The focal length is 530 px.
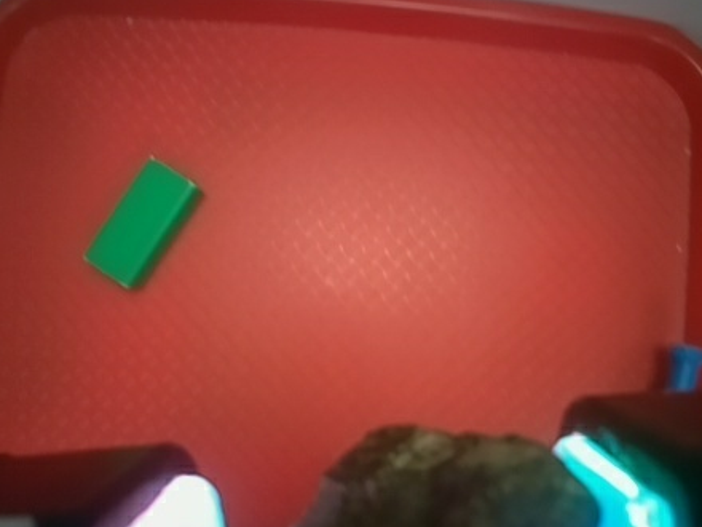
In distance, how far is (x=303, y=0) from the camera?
27.6cm

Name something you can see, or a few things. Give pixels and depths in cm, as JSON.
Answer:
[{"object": "tray", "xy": [377, 15], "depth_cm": 27.9}]

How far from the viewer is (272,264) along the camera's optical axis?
0.275 m

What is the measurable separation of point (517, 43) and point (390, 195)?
11.0 centimetres

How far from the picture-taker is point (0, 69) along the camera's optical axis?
283 mm

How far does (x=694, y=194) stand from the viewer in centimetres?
27.3

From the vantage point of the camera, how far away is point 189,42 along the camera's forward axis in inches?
11.24

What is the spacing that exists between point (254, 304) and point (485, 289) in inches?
4.74

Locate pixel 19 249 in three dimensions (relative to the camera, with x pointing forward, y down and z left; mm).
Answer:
(277, -8, 173)

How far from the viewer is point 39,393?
0.270 metres

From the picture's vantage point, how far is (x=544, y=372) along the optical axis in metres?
0.269

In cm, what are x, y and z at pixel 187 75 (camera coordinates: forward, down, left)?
(28.4, -9.9, 8.6)

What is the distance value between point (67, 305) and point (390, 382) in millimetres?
171

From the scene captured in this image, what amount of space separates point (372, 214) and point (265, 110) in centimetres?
7.8

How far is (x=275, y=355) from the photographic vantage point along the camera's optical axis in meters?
0.271
